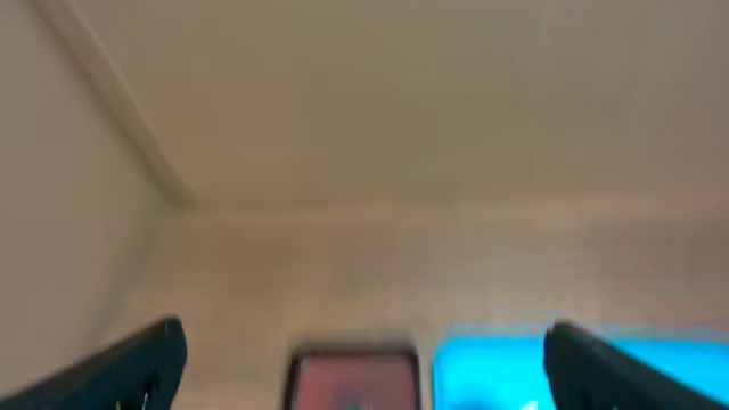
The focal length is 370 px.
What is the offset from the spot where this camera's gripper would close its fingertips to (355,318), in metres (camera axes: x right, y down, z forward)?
(-0.017, 0.148, 0.504)

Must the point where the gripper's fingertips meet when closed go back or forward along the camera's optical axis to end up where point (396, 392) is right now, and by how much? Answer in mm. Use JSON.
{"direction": "forward", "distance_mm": 419}

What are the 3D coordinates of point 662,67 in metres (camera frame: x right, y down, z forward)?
(0.431, -0.202, 0.534)

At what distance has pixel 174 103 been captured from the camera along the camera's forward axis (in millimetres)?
647

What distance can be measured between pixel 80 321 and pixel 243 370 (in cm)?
31.4

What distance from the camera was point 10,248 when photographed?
52.3 centimetres

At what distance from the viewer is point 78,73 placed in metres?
0.619

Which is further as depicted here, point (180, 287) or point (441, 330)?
point (180, 287)

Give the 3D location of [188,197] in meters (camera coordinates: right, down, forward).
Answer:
(-0.403, -0.019, 0.833)

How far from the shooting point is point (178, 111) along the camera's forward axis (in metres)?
0.659

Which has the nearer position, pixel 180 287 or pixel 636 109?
pixel 636 109

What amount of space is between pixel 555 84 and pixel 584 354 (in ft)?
1.926

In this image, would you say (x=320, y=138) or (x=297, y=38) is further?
(x=320, y=138)

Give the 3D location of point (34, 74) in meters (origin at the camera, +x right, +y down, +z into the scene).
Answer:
(-0.503, -0.199, 0.555)

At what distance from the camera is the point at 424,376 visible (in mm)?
525

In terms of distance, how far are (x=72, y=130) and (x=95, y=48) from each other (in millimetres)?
143

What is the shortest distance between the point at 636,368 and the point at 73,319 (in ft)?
2.590

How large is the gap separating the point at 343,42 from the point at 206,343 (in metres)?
0.520

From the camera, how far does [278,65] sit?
1.901ft

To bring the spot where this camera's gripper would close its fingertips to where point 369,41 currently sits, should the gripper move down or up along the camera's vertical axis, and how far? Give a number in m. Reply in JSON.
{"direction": "up", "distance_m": 0.275}

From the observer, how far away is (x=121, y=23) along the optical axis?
0.547 m

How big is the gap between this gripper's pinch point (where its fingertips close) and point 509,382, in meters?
0.500

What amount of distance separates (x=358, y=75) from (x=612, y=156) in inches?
18.67

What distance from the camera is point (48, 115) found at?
57.6 centimetres

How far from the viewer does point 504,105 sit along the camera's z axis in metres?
0.600
